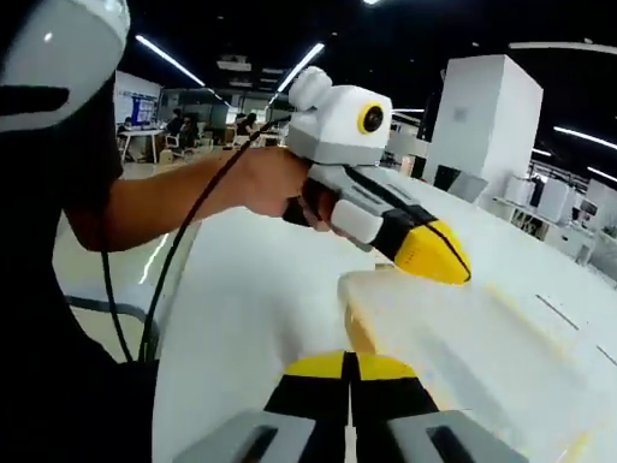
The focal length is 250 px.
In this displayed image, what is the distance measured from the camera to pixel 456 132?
156.6cm

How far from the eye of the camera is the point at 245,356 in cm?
13.0

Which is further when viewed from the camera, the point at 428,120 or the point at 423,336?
the point at 428,120

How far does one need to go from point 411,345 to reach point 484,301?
103 mm

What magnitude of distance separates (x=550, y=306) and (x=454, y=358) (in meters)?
0.18

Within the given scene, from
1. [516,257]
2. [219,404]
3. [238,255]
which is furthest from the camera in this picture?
[516,257]

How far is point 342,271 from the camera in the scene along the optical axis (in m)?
0.20

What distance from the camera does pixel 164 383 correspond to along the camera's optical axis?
10.5cm

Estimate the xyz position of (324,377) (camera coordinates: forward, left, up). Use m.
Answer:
(0.085, -0.004, -0.055)

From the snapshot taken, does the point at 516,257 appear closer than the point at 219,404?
No

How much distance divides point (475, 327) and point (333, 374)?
0.14m

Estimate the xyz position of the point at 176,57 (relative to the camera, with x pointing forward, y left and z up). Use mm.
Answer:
(3747, 2877, 3514)

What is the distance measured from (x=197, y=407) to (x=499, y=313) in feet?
0.80

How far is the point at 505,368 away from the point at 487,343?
27 millimetres

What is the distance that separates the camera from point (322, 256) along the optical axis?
0.718 feet

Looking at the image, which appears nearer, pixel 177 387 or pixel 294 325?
pixel 177 387

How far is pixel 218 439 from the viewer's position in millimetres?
47

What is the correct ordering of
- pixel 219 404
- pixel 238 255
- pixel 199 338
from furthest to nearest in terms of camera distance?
1. pixel 238 255
2. pixel 199 338
3. pixel 219 404

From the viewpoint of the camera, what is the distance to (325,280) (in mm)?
193

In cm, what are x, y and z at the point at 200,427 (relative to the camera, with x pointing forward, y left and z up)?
(8.9, 5.9, -9.4)

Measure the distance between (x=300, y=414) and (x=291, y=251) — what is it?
161 mm

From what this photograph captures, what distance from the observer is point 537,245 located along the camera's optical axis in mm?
311

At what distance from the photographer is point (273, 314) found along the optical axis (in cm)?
16.0
